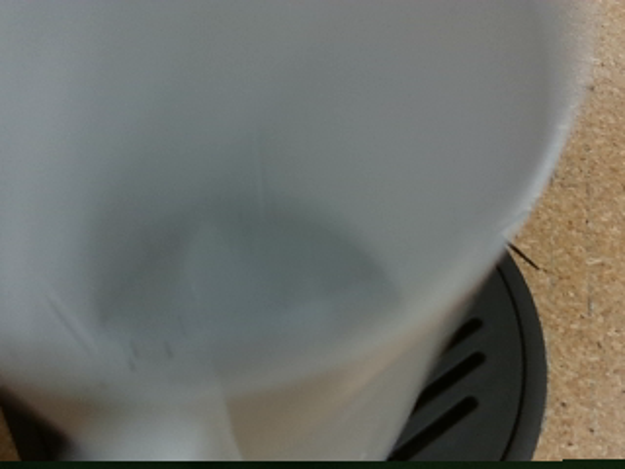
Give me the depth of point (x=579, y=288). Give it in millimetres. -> Point (x=579, y=288) sits about 178 mm away.
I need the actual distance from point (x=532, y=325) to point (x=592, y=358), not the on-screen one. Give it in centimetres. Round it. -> Around 4 cm, point to point.
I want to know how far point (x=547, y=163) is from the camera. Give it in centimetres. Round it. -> That's 21 cm.
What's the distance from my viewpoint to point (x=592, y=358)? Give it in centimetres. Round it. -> About 16 cm.
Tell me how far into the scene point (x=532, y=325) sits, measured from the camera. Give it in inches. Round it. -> 5 in or so.
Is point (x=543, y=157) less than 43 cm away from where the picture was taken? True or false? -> True.
